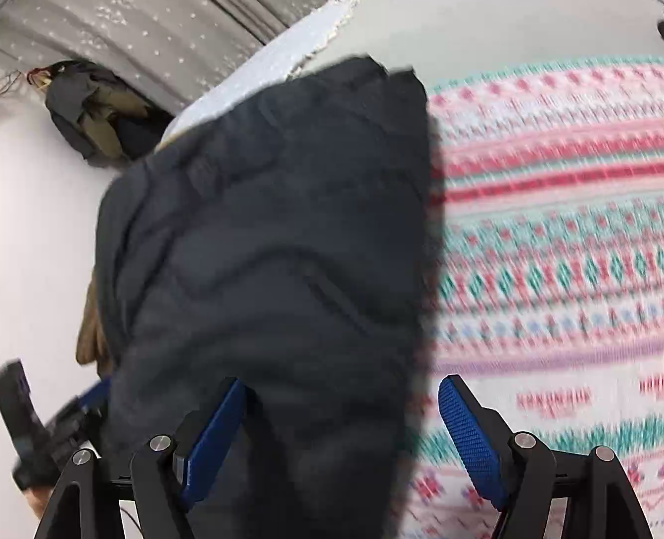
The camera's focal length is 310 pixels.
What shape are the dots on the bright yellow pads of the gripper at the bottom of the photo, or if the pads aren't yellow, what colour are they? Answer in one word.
Blue
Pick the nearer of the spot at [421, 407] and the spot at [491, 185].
the spot at [421, 407]
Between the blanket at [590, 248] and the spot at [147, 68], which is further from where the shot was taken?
the spot at [147, 68]
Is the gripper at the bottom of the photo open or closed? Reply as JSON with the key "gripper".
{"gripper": "open"}
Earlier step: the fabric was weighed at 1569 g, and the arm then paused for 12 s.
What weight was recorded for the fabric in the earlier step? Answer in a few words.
1569 g
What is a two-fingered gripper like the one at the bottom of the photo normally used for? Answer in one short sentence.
It is used for grasping and moving objects.
